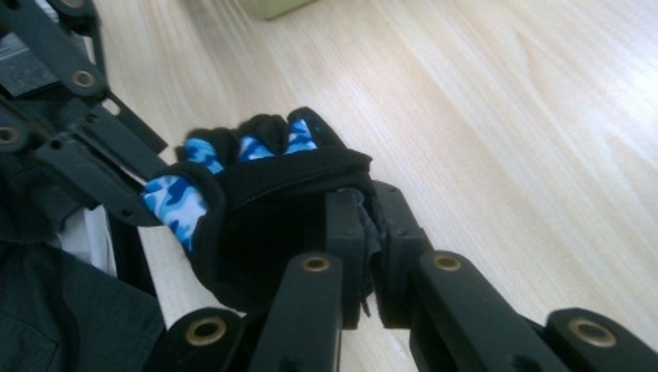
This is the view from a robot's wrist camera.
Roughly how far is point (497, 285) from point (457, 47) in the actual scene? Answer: 149 mm
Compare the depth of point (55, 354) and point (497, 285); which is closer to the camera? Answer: Point (497, 285)
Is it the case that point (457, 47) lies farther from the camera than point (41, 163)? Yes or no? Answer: Yes
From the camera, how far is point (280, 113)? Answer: 203 mm
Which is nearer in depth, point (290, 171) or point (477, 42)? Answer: Point (290, 171)
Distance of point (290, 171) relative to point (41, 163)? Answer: 77 mm
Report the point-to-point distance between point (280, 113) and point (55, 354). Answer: 228 mm
